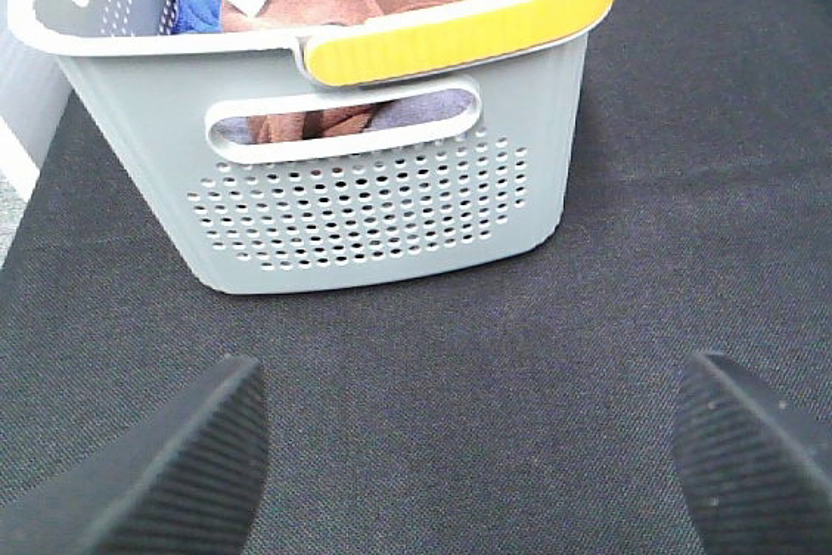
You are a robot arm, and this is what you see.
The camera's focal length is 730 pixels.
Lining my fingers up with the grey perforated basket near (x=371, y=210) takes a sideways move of 0.048 meters to the left.
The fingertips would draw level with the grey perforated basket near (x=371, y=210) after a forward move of 0.254 meters.
